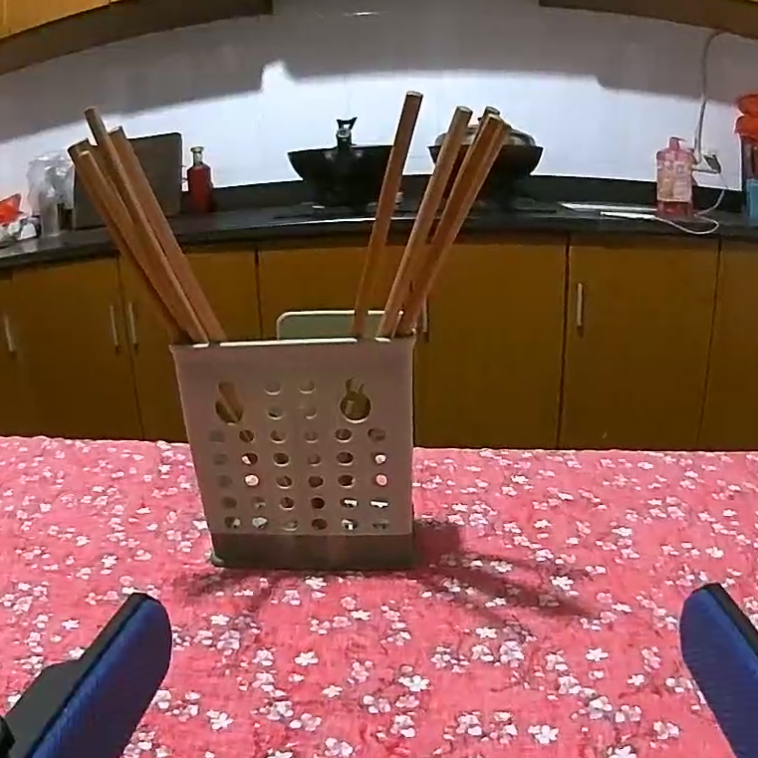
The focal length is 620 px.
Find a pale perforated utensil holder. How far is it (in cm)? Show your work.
Position in the image: (298, 433)
Edges: (193, 455), (412, 452)
Apparent span = sqrt((412 - 193)^2 + (455 - 452)^2) = 219 px
Real span: about 12.8 cm
Distance from the camera = focal length * real span / apparent span = 620 * 12.8 / 219 = 36.2 cm
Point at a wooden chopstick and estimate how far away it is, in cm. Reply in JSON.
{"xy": [453, 154], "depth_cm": 25.6}
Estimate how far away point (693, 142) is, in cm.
186.2
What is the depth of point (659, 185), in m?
1.85
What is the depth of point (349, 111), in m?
1.83
